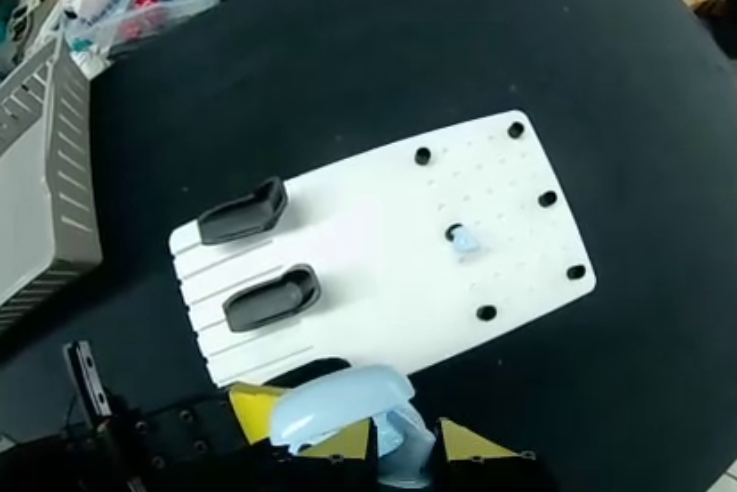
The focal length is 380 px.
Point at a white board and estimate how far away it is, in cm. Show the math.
Pixel: (367, 220)
Opposite edges: (341, 160), (419, 369)
Size in the image = sqrt((419 - 341)^2 + (369 - 160)^2) = 223 px
True size: about 15.9 cm
Depth = focal length * true size / size in the image = 380 * 15.9 / 223 = 27.1 cm
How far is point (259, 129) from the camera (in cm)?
26.4
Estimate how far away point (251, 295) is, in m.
0.223
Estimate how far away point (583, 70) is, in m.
0.301
